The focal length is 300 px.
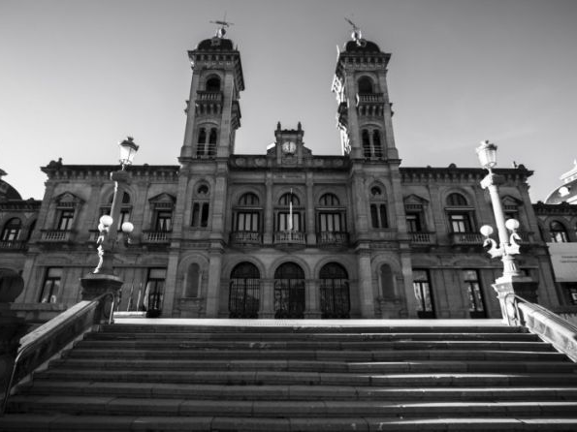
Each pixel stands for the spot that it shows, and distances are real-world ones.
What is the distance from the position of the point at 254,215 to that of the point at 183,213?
5.35 meters

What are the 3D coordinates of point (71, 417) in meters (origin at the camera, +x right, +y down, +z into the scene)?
(-3.83, 3.57, 5.29)

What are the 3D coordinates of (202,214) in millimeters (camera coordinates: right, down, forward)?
(-6617, -118, 22985)

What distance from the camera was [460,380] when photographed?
6.55 metres

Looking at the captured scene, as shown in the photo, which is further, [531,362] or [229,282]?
[229,282]

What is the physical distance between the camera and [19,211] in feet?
88.4

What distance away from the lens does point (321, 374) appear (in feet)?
21.5

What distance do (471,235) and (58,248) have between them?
32177 millimetres

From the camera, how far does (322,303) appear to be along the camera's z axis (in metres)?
21.3

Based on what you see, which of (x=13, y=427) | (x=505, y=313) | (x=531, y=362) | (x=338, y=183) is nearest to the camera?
(x=13, y=427)

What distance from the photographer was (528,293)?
983 cm

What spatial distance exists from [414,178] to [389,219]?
211 inches

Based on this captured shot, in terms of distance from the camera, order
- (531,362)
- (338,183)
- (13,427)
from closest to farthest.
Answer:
(13,427), (531,362), (338,183)

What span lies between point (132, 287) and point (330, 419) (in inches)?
826

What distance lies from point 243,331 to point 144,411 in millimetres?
3621

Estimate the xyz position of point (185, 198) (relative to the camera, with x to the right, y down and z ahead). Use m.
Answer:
(-7.84, -1.38, 22.88)

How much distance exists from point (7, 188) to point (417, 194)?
4246cm

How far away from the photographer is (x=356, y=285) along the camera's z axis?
21.5m

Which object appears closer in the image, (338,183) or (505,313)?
(505,313)

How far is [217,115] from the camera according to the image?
84.8 ft

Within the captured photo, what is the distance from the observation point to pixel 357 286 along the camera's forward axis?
21.5 m

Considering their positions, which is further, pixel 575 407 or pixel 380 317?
pixel 380 317

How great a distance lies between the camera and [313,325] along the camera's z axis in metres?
9.20
